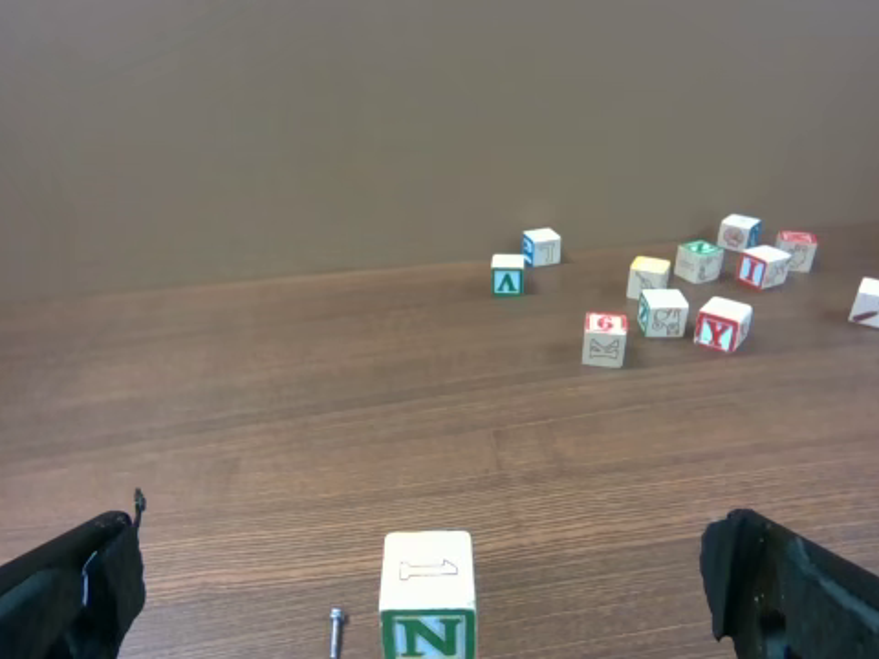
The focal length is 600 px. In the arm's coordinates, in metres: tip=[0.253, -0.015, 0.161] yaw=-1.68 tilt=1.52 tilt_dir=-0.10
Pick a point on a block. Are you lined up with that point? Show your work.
Block: at (425, 583)
Going straight down, the gripper lands: below the picture
Error right in the picture ≈ -0.005 m
Error up in the picture ≈ 0.059 m
Picture right, in the arm's axes = (cos(yaw), sin(yaw)) = (cos(-1.68), sin(-1.68)) = (-0.109, -0.994)
Picture up, in the arm's axes = (-sin(yaw), cos(yaw)) = (0.994, -0.109)
Move = error right * picture right + error up * picture up = -0.005 * (-0.109, -0.994) + 0.059 * (0.994, -0.109) = (0.059, -0.001) m
Target = tip + move = (0.253, -0.015) + (0.059, -0.001) = (0.312, -0.016) m
Distance to move = sqrt(0.059^2 + (-0.001)^2) = 0.059 m
Lined up (within 0.02 m)? 0.059 >= 0.02, so no
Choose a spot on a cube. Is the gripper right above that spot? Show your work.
Cube: at (722, 317)
Going straight down, the gripper lands: below the picture
Error right in the picture ≈ 0.212 m
Error up in the picture ≈ 0.332 m
Picture right, in the arm's axes = (cos(yaw), sin(yaw)) = (cos(-1.68), sin(-1.68)) = (-0.109, -0.994)
Picture up, in the arm's axes = (-sin(yaw), cos(yaw)) = (0.994, -0.109)
Move = error right * picture right + error up * picture up = 0.212 * (-0.109, -0.994) + 0.332 * (0.994, -0.109) = (0.307, -0.247) m
Target = tip + move = (0.253, -0.015) + (0.307, -0.247) = (0.560, -0.262) m
Distance to move = sqrt(0.307^2 + (-0.247)^2) = 0.394 m
Lined up (within 0.02 m)? 0.394 >= 0.02, so no
